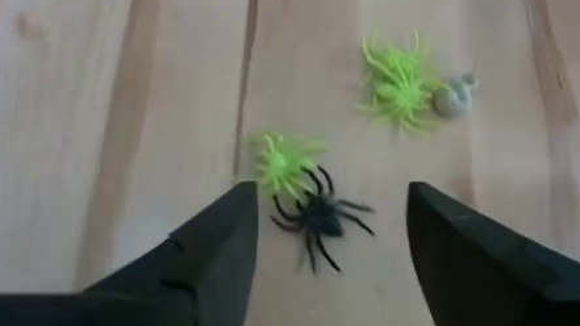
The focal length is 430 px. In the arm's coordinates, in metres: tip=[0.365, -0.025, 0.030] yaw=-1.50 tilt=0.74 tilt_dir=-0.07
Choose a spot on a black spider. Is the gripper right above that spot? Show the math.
Black spider: at (316, 217)
Going straight down, the gripper lands at: (318, 226)
Error right in the image ~ -0.001 m
Error up in the image ~ 0.003 m
Image right, in the arm's axes = (cos(yaw), sin(yaw)) = (cos(-1.50), sin(-1.50)) = (0.071, -0.997)
Image up, in the arm's axes = (-sin(yaw), cos(yaw)) = (0.997, 0.071)
Move = error right * image right + error up * image up = -0.001 * (0.071, -0.997) + 0.003 * (0.997, 0.071) = (0.003, 0.001) m
New position = tip + move = (0.365, -0.025) + (0.003, 0.001) = (0.368, -0.024) m
Length of the move = sqrt(0.003**2 + 0.001**2) = 0.003 m
Lined up (within 0.02 m)? 0.003 < 0.02, so yes
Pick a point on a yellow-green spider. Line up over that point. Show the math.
Yellow-green spider: at (286, 159)
Going straight down, the gripper lands at: (318, 226)
Error right in the image ~ -0.011 m
Error up in the image ~ 0.022 m
Image right, in the arm's axes = (cos(yaw), sin(yaw)) = (cos(-1.50), sin(-1.50)) = (0.071, -0.997)
Image up, in the arm's axes = (-sin(yaw), cos(yaw)) = (0.997, 0.071)
Move = error right * image right + error up * image up = -0.011 * (0.071, -0.997) + 0.022 * (0.997, 0.071) = (0.021, 0.013) m
New position = tip + move = (0.365, -0.025) + (0.021, 0.013) = (0.386, -0.012) m
Length of the move = sqrt(0.021**2 + 0.013**2) = 0.025 m
Lined up before moving (within 0.02 m)? 0.025 >= 0.02, so no
